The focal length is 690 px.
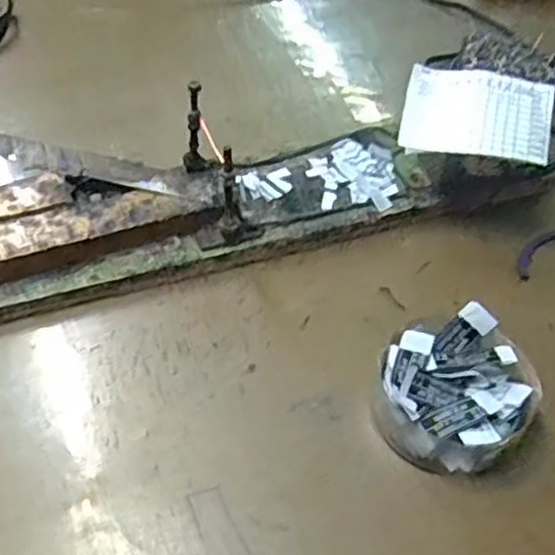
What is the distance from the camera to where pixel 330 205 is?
21.95 inches

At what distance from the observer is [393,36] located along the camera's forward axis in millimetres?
774

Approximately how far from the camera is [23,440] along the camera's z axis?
42.8 centimetres

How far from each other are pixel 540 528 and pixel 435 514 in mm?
65

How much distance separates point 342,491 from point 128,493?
130 millimetres

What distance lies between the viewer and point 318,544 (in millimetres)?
395

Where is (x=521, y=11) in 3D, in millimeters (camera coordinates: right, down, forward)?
(283, -309, 828)

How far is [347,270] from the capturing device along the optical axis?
0.54 metres

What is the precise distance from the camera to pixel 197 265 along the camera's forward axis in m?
0.52

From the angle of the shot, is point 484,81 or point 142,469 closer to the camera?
point 142,469

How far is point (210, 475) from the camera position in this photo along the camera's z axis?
419 mm

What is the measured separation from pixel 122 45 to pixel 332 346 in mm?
449

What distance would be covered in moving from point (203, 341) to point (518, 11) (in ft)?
1.96

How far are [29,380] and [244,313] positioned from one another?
0.512ft

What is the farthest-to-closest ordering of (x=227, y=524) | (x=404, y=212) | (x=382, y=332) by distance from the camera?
(x=404, y=212)
(x=382, y=332)
(x=227, y=524)

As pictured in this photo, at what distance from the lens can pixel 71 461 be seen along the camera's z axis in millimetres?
420

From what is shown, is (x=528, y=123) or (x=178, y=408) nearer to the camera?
(x=178, y=408)

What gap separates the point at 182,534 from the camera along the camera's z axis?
1.287ft

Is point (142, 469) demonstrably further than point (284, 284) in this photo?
No

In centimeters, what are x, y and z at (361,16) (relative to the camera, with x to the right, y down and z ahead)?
(9.5, -29.7, 80.4)

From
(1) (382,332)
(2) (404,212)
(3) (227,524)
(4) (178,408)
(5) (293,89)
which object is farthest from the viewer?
(5) (293,89)

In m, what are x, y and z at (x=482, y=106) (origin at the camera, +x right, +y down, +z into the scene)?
(0.148, -0.124, 0.512)

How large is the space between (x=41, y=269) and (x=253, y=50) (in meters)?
0.36
